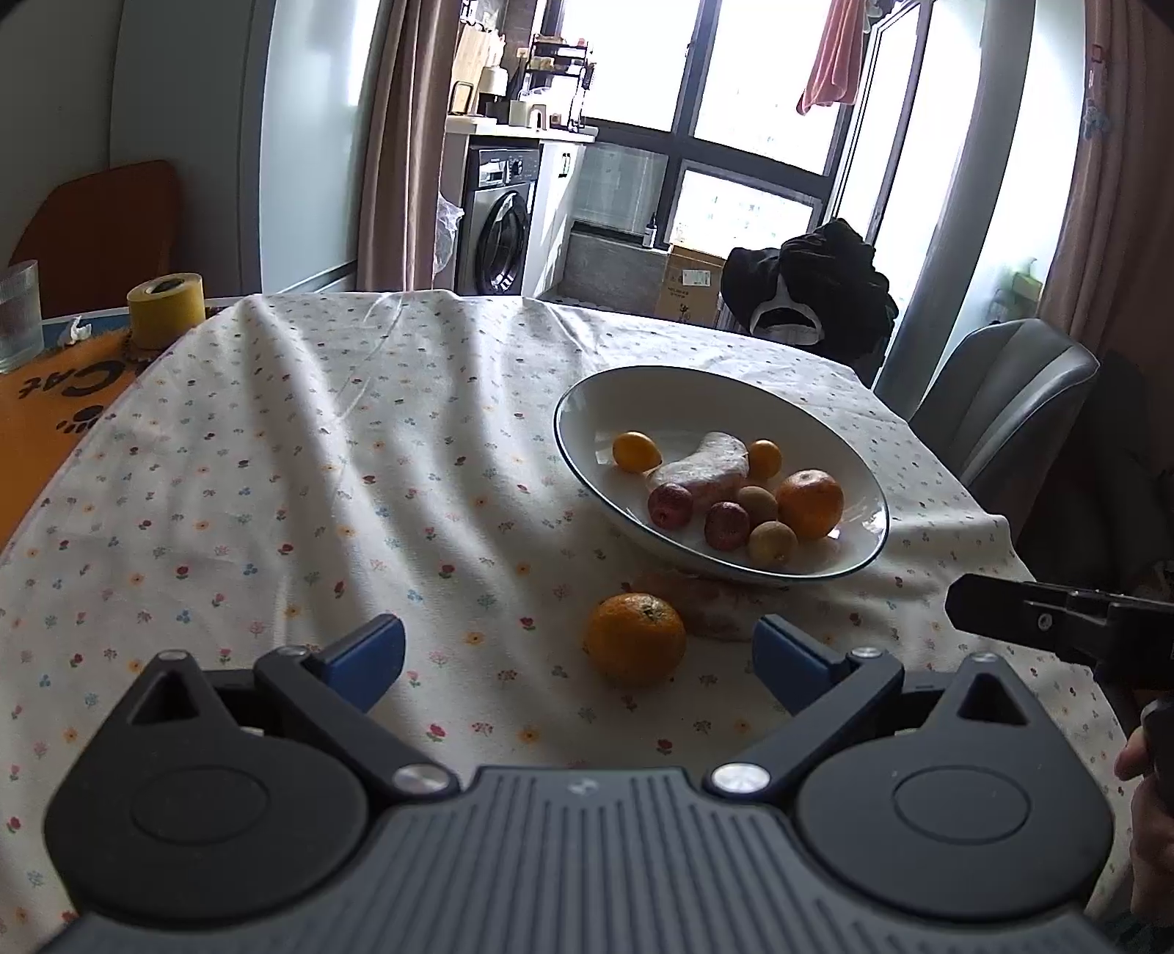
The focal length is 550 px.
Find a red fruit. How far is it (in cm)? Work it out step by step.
Pixel: (670, 505)
Edges: (647, 506), (693, 506)
Span in pixels = 693 - 647 = 46 px
Real span ~ 2.4 cm
Depth = focal length * real span / span in pixels = 550 * 2.4 / 46 = 28.7 cm
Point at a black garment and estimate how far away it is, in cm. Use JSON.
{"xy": [829, 273], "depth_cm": 112.2}
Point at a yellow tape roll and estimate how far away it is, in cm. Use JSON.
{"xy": [165, 306], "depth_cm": 36.3}
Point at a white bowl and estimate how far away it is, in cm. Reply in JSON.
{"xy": [674, 405], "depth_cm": 37.4}
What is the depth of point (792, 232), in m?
2.487
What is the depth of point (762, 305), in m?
1.214
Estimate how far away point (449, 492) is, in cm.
29.4
